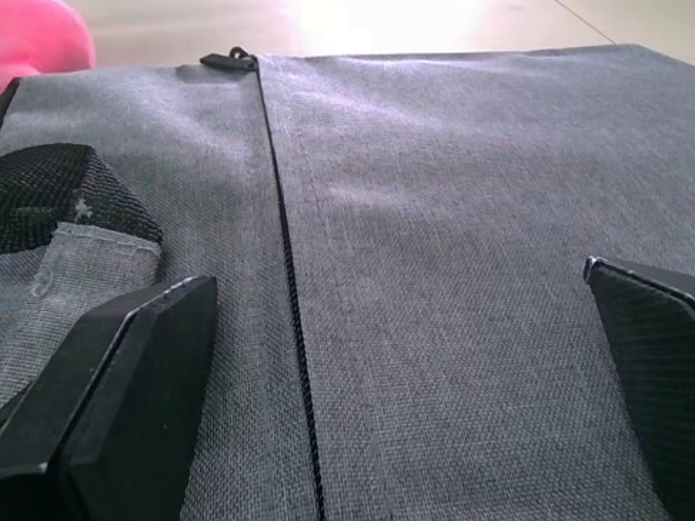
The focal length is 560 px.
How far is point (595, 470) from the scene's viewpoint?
0.279 ft

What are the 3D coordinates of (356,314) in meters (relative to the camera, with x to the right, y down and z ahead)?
(0.002, 0.010, 0.108)

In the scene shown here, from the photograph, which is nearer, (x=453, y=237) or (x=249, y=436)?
(x=249, y=436)

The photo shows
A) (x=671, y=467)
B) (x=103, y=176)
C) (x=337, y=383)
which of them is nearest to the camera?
(x=671, y=467)

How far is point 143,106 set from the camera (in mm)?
170

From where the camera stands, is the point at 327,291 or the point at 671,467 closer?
the point at 671,467

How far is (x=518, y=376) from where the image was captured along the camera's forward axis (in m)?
0.10

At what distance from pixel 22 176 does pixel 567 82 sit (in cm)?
18.1

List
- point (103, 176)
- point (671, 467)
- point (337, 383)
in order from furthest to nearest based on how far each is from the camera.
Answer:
point (103, 176) → point (337, 383) → point (671, 467)

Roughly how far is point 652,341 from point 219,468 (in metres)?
0.06

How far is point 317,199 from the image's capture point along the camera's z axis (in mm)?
137

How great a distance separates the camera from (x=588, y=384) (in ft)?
0.32

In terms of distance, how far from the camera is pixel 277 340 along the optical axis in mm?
104

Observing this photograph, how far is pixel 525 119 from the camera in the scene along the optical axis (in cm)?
17.8

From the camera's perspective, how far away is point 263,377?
98 mm

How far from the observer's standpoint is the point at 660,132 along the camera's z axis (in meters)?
0.17

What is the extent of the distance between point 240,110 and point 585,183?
0.349ft

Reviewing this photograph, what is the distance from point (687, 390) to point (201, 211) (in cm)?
10.0

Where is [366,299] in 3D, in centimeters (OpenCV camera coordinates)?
(0.4, 0.8, 11.1)

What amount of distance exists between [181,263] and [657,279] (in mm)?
86

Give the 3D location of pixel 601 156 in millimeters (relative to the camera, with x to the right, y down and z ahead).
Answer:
(73, -30, 159)
